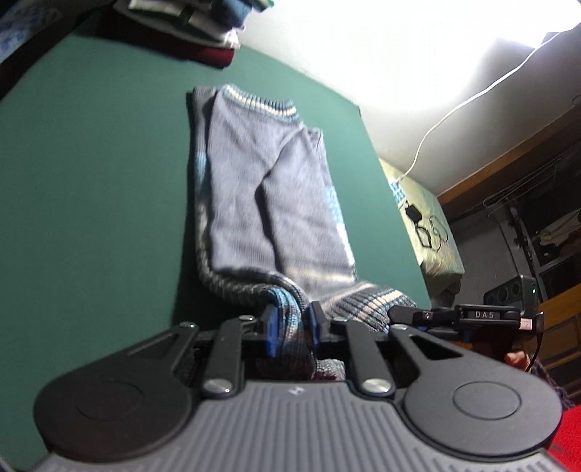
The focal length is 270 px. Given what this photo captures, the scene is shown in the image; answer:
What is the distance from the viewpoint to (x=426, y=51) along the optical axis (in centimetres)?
60.8

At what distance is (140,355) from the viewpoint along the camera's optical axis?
0.070 m

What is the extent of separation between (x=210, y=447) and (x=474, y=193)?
1.717 meters

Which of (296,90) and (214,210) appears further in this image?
(296,90)

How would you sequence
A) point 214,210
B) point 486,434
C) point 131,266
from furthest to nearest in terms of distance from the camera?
point 214,210 → point 131,266 → point 486,434

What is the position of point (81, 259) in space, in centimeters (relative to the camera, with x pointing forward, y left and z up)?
(17.4, 18.5, -1.4)

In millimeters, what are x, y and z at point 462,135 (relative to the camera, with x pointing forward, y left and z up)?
(985, -730, 482)

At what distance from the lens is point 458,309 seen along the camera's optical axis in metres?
0.218

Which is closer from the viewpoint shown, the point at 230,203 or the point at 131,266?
the point at 131,266

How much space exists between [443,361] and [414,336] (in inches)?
0.96

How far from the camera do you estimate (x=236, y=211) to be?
27.5 centimetres

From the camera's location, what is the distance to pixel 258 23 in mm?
498

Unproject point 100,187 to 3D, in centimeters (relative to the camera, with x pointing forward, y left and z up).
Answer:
(20.8, 19.5, 5.4)

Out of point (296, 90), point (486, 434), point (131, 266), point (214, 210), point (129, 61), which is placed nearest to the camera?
point (486, 434)

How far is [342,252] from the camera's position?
0.357 meters

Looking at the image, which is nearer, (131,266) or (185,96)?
(131,266)

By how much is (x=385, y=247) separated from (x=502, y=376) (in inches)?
17.57

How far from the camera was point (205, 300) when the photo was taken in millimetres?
236

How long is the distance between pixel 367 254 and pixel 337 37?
58.6 cm

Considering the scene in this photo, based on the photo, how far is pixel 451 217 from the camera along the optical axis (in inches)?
62.07

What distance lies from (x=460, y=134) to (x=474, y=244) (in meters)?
1.691

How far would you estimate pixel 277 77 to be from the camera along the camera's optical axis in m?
0.547

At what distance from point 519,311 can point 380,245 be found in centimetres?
29.3
